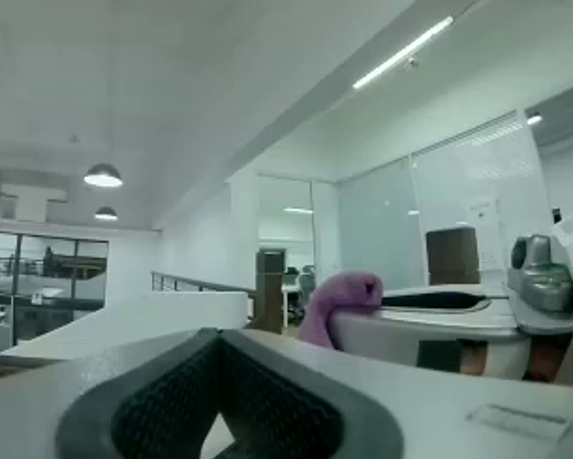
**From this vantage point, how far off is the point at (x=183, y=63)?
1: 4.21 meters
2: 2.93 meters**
2

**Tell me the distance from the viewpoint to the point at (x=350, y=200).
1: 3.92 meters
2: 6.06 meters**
1

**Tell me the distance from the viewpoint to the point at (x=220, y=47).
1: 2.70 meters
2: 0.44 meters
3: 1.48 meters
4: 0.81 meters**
1

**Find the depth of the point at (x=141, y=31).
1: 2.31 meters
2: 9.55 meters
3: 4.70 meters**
1

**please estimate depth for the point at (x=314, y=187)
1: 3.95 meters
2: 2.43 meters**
1

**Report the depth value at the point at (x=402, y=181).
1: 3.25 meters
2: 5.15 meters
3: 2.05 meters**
1

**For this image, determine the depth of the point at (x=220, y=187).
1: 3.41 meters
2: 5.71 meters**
1

